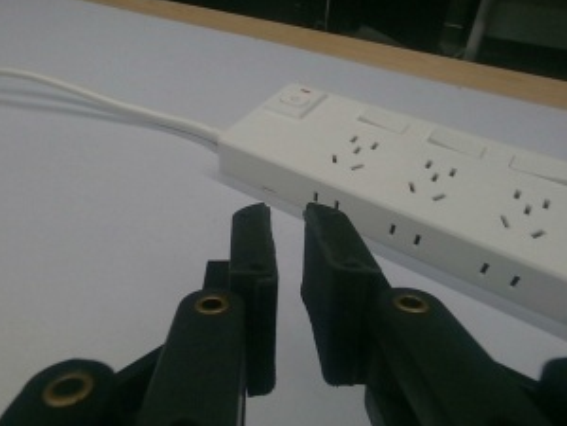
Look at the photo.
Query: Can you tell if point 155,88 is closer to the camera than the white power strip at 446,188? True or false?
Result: false
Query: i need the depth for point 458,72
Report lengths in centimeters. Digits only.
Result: 40.4
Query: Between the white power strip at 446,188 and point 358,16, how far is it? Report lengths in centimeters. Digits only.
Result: 179.9
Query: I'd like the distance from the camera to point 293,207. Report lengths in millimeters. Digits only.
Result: 237
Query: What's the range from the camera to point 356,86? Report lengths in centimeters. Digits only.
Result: 34.2
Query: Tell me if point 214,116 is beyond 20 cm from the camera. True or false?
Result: true
